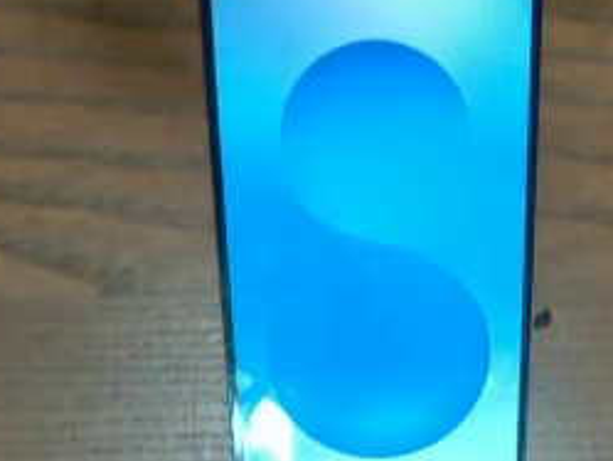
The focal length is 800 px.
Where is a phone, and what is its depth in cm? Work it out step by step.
Pixel: (368, 1)
Edges: (217, 228), (530, 228)
Size in the image = 530 - 217 = 313 px
Real size: about 7.4 cm
Depth = focal length * real size / size in the image = 800 * 7.4 / 313 = 18.9 cm
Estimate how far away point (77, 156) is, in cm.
18.8
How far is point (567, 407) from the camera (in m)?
0.22
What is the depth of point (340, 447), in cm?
20.5
